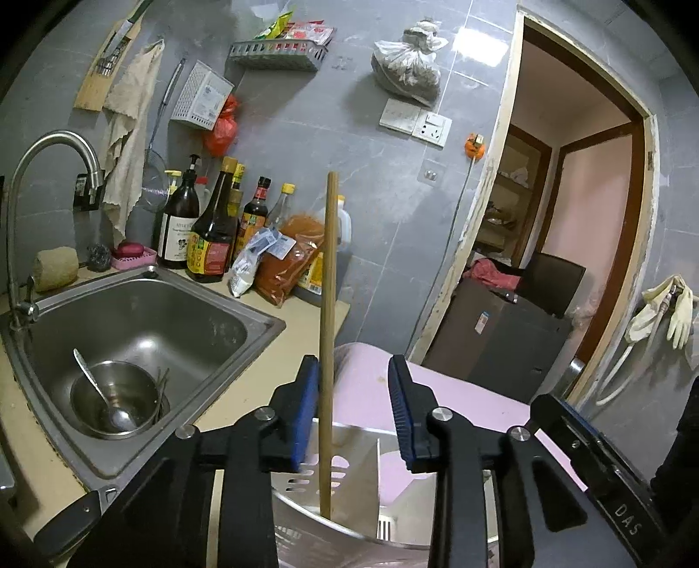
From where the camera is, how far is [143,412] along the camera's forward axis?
0.30 metres

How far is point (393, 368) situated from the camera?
11.2 centimetres

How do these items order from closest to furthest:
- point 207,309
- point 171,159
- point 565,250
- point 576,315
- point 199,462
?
point 199,462, point 207,309, point 171,159, point 576,315, point 565,250

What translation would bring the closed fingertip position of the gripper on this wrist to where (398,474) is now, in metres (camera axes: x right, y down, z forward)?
(0.051, 0.158, 0.107)

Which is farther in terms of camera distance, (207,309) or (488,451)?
(207,309)

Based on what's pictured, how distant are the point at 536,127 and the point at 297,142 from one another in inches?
78.26

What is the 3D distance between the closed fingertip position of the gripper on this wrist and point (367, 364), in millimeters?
313

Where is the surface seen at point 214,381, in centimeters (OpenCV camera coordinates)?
(-16.1, 10.2, 27.5)

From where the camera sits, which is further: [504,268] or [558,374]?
[504,268]

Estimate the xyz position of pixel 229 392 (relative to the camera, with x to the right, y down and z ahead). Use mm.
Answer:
(-141, 113, 273)

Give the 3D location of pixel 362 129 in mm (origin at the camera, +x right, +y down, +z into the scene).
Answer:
(28, -412, 580)

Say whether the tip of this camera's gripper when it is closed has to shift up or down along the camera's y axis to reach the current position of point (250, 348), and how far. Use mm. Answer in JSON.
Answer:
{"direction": "down", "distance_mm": 44}

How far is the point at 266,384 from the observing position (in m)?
0.31

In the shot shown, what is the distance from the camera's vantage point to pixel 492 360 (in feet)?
3.46

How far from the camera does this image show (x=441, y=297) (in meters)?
0.67

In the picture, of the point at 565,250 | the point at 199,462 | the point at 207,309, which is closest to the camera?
the point at 199,462

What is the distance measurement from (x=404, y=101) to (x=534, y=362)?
4.035 ft

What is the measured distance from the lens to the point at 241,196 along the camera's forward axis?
0.57m

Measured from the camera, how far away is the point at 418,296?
2.213ft

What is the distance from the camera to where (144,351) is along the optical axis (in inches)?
16.65

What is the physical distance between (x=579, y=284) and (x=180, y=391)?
1.53 m

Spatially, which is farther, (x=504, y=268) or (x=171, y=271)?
(x=504, y=268)

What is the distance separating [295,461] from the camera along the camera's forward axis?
0.06 m

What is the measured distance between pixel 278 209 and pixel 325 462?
2.061 feet

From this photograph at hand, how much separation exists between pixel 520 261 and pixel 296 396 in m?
2.05

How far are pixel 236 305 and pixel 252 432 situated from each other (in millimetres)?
449

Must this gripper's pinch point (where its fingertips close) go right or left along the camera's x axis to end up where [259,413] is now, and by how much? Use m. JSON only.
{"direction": "left", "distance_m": 0.029}
